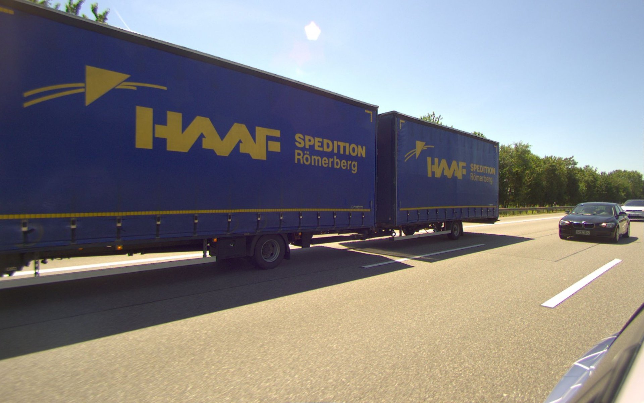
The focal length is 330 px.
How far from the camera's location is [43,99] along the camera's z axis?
4.53m

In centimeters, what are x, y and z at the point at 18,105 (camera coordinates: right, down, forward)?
(-409, -121, 455)

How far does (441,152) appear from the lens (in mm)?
11437

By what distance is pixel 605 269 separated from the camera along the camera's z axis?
736 centimetres

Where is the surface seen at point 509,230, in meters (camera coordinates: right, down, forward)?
(9.13, 1.49, 15.86)

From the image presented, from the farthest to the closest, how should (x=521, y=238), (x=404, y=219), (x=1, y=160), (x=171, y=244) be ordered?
1. (x=521, y=238)
2. (x=404, y=219)
3. (x=171, y=244)
4. (x=1, y=160)

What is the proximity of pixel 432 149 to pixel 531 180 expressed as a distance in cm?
4667

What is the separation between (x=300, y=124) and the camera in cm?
741

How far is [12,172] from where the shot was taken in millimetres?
4457

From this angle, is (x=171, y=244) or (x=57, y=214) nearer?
(x=57, y=214)

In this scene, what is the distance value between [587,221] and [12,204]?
1593 centimetres

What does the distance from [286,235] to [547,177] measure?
61.6 metres

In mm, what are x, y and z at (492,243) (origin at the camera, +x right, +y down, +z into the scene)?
(5767, 1461, 10995)

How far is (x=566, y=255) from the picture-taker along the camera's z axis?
8.82 m

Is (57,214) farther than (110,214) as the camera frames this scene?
No

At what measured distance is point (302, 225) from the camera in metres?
7.48

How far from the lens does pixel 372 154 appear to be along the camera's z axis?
899 cm

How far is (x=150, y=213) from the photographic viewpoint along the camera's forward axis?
17.6ft

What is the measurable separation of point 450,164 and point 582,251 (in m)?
4.49

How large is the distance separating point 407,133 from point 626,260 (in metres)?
6.14

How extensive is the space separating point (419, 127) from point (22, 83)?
31.0 feet

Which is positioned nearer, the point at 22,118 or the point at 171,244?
the point at 22,118

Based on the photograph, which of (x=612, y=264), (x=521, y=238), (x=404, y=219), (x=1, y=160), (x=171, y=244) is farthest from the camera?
(x=521, y=238)
